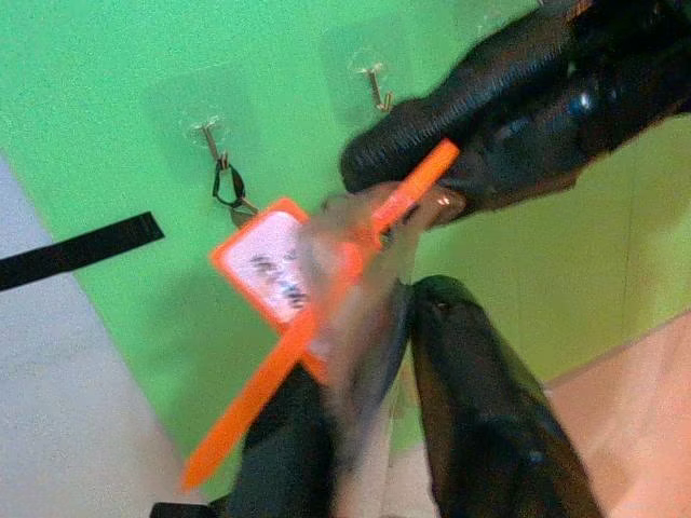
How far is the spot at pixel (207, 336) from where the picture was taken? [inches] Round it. 11
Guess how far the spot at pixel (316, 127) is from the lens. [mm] 264
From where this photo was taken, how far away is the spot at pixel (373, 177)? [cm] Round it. 9
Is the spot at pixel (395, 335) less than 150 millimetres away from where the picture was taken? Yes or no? yes
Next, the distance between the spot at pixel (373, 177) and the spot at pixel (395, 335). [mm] 33
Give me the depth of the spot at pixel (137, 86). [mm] 225
